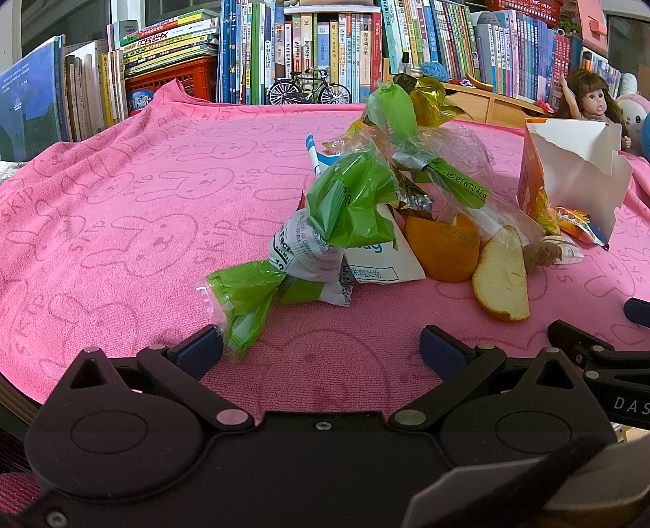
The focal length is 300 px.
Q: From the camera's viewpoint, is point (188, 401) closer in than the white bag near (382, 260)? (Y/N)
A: Y
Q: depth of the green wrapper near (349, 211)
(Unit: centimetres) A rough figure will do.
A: 11 centimeters
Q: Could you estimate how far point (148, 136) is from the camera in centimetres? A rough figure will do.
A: 40 centimeters
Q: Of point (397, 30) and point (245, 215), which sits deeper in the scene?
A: point (397, 30)
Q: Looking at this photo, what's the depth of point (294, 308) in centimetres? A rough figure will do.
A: 17 centimeters
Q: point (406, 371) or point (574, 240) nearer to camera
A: point (406, 371)
